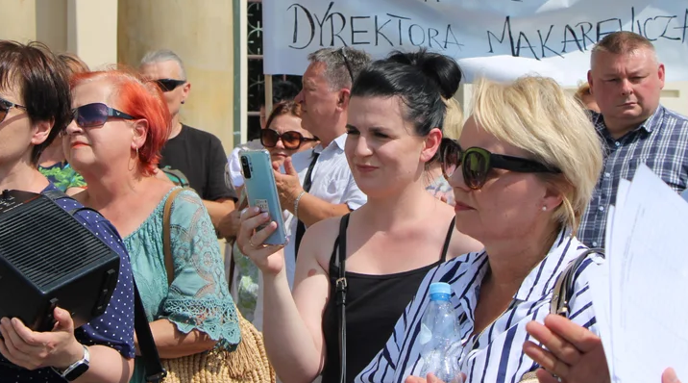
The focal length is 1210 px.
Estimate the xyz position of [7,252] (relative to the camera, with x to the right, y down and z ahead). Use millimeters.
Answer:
(-717, 130, 2580)

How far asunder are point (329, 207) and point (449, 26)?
2.86 metres

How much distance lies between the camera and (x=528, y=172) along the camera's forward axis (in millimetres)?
2758

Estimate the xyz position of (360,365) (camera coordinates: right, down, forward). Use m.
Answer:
(0.05, 0.49, 3.45)

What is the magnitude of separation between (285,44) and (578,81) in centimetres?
177

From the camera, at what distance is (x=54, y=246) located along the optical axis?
2660 mm

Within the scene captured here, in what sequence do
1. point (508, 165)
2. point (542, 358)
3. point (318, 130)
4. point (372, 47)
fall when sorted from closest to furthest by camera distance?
1. point (542, 358)
2. point (508, 165)
3. point (318, 130)
4. point (372, 47)

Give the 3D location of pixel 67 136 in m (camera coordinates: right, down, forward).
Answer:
(-0.84, -0.17, 3.68)

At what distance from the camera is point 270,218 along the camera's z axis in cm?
319

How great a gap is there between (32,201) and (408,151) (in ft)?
4.31

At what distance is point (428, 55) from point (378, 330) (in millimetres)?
1110

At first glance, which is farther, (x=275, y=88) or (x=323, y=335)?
(x=275, y=88)

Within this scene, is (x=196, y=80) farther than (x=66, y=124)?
Yes

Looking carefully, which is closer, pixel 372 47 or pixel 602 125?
pixel 602 125

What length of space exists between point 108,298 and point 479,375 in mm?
855

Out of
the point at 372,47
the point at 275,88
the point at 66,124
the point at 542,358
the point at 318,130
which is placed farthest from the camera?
the point at 275,88

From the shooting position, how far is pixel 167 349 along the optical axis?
11.5ft

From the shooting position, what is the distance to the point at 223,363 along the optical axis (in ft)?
12.2

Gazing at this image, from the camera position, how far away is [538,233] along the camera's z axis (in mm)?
2789

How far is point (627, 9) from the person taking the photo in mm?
7231

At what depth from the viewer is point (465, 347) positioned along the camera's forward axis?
2.74 meters

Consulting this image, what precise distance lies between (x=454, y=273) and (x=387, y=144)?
782 mm

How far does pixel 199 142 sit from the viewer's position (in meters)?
6.07
